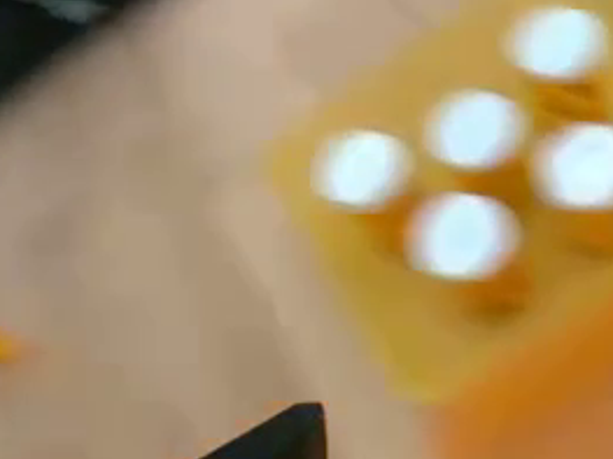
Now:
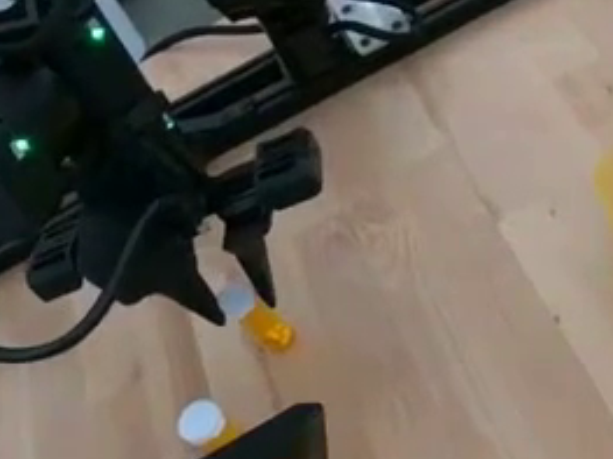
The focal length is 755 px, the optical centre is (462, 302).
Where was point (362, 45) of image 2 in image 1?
[71, 11]
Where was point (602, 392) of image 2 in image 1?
[308, 380]
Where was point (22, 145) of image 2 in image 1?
out of view
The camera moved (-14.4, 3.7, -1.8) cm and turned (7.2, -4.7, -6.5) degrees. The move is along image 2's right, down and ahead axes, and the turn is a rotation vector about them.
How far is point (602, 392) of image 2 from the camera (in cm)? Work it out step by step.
Same point in image 1: (308, 380)
Lens distortion: small
Corrected for the turn = (308, 380) rotated by (-7.2, 4.7, 6.5) degrees = (356, 461)
Parallax in x = 356 - 602 = -246 px
Pixels from centre = 356 - 462 = -106 px
Depth = (focal length × move right - pixels from centre × move ahead) / parallax = (755 × (-14.4) - (-106) × (-1.8)) / (-246) = (-10872 - 190.8) / (-246) = -11062.8 / (-246) = 45.0 cm
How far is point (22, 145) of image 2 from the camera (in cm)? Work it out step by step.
Same point in image 1: out of view, so can't triangulate
Depth ≈ 32.1 cm
